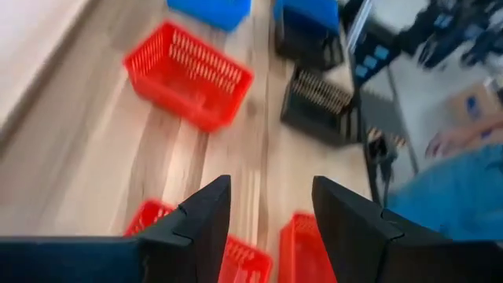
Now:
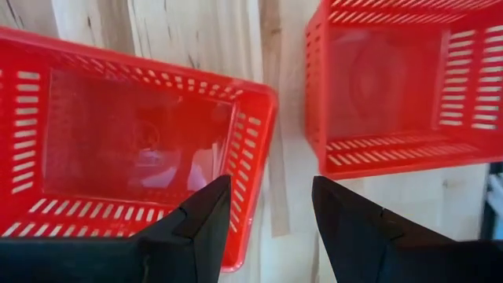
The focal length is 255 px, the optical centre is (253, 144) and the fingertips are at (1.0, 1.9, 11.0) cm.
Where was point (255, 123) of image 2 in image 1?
[257, 273]
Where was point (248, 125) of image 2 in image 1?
[252, 275]
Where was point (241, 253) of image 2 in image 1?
out of view
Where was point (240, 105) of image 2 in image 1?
[247, 263]
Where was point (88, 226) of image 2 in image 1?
out of view
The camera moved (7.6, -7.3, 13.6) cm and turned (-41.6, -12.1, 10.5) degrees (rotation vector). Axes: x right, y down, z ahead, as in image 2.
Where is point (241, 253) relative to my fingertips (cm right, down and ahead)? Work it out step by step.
Match in image 1: out of view, so can't triangulate
Estimated depth ≈ 16.0 cm
Right of the camera = (x - centre x) × depth / focal length = (241 - 253) × 16.0 / 255 = -0.8 cm
Down from the camera = (y - centre y) × depth / focal length = (253 - 144) × 16.0 / 255 = 6.8 cm
Offset = (right, down, depth) - fingertips = (-0.8, 6.8, 16.0) - (1.0, 1.9, 11.0) = (-1.8, 4.9, 5.0) cm
If I closed now, would that point be between the fingertips? no
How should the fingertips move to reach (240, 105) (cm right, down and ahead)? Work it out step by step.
Match in image 1: (247, 263)
Lens distortion: small
With the camera's turn undone = (247, 263) rotated by (41.6, 12.1, -10.5) degrees = (306, 63)
Shift in x = 306 - 240 = 66 px
Pixels from centre = 306 - 253 = 53 px
Depth = (focal length × move right - pixels from centre × move ahead) / shift = (255 × 7.6 - 53 × 13.6) / 66 = (1938 - 720.8) / 66 = 1217.2 / 66 = 18.4 cm
Right of the camera = (x - centre x) × depth / focal length = (240 - 253) × 18.4 / 255 = -0.9 cm
Down from the camera = (y - centre y) × depth / focal length = (105 - 144) × 18.4 / 255 = -2.8 cm
Offset = (right, down, depth) - fingertips = (-0.9, -2.8, 18.4) - (1.0, 1.9, 11.0) = (-1.9, -4.7, 7.4) cm
If I closed now, would that point be between the fingertips? no
